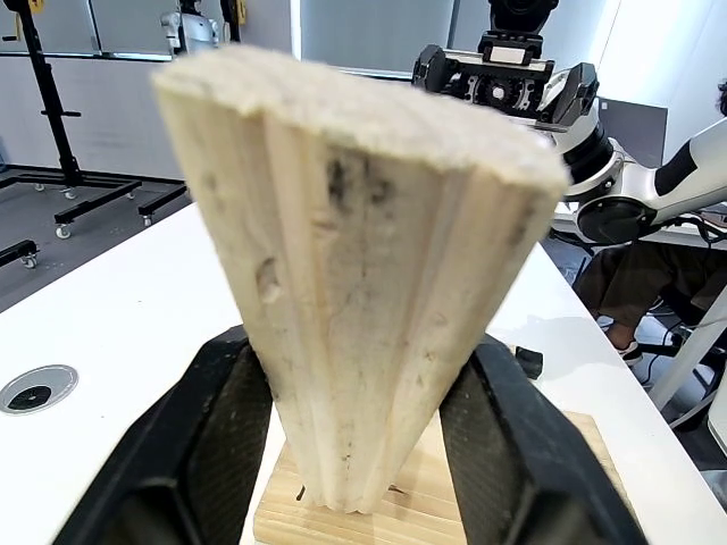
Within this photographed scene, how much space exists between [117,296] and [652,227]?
604mm

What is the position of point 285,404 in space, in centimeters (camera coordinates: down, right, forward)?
(2.5, -1.8, 8.2)

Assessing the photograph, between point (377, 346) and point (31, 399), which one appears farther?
point (31, 399)

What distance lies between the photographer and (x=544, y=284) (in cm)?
53.9

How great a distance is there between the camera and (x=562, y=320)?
0.46 metres

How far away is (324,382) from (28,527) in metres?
0.28

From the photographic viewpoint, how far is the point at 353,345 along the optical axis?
0.200 feet

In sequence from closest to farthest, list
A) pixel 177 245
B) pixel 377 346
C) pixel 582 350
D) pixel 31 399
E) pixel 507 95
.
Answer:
1. pixel 377 346
2. pixel 507 95
3. pixel 31 399
4. pixel 582 350
5. pixel 177 245

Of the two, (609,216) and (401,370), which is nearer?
(401,370)

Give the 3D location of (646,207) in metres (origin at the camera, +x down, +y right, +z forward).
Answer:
(-0.090, 0.280, 0.341)

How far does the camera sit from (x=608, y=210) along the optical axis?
0.35 metres

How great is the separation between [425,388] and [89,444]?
311 millimetres

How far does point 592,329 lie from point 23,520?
0.57 metres

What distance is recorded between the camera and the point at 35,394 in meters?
0.30

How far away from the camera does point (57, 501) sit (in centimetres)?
22.8

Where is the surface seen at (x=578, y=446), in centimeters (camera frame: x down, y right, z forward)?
(2.3, 3.3, 5.2)

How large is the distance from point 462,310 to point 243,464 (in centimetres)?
5.1

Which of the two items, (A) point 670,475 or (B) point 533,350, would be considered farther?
(B) point 533,350

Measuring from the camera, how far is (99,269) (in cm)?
46.8

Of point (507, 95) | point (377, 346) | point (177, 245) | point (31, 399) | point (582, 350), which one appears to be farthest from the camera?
point (177, 245)

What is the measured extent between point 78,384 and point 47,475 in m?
0.09

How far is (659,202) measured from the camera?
0.34 m

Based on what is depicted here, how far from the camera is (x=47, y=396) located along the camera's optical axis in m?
0.29
